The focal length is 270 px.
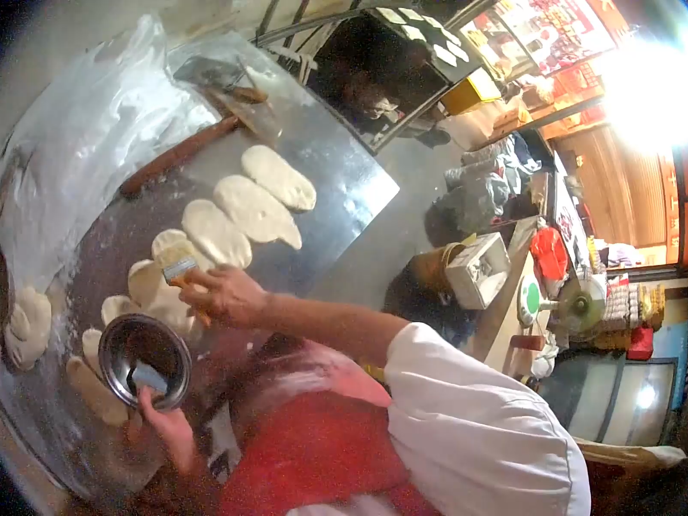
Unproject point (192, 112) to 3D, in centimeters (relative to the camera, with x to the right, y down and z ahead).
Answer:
(-35.2, -33.6, 47.0)

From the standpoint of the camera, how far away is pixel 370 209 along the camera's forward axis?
0.659 m

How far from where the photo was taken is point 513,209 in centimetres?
158.8

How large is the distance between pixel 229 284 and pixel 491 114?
2.923 metres

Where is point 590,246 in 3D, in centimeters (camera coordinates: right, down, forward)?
(209.3, -11.2, 150.1)

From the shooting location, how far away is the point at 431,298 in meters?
1.435

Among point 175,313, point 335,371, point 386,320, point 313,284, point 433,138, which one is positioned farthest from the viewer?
point 433,138

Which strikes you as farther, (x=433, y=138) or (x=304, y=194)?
(x=433, y=138)

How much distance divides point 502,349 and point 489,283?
0.409 m

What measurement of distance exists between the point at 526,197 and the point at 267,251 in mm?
1843

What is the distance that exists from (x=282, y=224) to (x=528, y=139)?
1.981 m

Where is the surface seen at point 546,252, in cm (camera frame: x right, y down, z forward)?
(111.6, -3.7, 114.6)

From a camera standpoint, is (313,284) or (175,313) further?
(313,284)

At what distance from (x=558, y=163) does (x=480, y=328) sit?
4.657ft

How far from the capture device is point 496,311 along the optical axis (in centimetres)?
110.3

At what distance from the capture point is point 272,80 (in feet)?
1.874

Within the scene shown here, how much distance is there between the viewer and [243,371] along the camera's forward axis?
484 millimetres

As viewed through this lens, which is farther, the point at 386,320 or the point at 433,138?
the point at 433,138

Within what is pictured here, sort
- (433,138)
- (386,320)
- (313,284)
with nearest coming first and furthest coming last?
(386,320) → (313,284) → (433,138)

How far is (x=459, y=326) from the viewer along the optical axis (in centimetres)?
124.0

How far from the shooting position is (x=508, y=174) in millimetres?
1508

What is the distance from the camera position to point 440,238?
64.62 inches

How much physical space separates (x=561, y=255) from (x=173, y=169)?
1.760 meters
